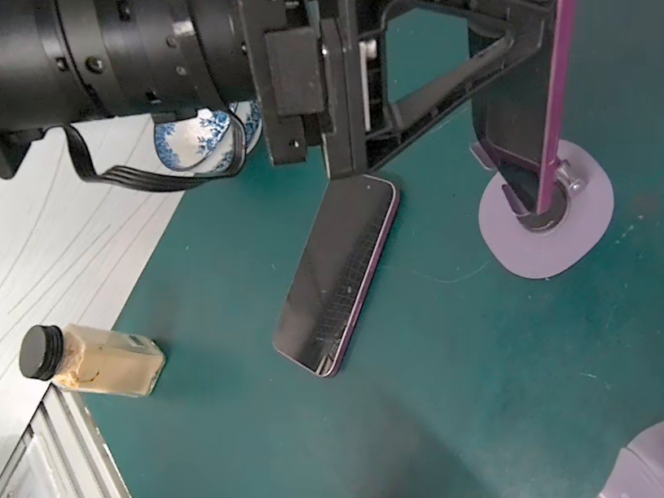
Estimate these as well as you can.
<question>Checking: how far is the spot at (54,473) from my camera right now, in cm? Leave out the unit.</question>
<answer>61.0</answer>
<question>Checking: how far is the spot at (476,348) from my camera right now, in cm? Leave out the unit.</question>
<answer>35.0</answer>
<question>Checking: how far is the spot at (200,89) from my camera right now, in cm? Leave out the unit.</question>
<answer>19.6</answer>
